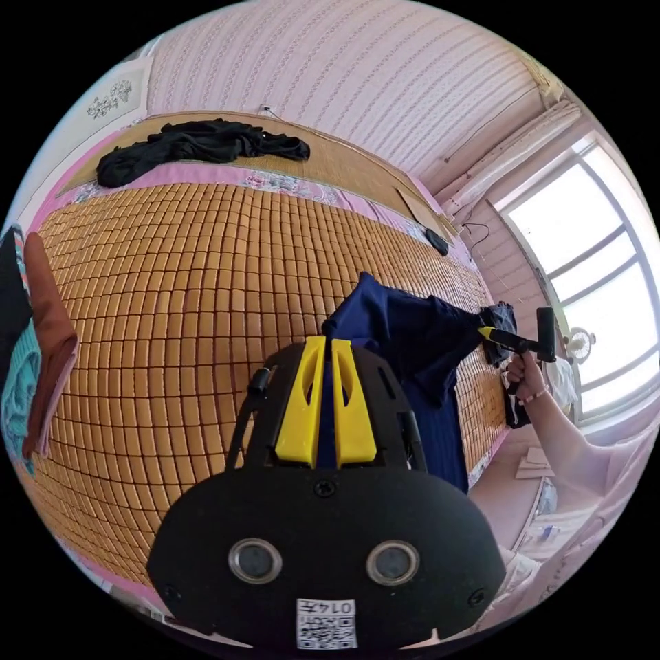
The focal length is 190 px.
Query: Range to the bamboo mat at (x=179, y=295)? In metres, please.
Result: 0.28m
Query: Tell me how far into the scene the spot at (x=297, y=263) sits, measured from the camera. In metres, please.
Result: 0.43m
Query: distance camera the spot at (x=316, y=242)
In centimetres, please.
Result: 49cm
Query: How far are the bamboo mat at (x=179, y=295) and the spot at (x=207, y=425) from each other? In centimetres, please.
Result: 23cm
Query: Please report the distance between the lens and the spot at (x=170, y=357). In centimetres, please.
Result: 25cm
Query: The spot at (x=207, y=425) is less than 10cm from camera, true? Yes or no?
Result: no
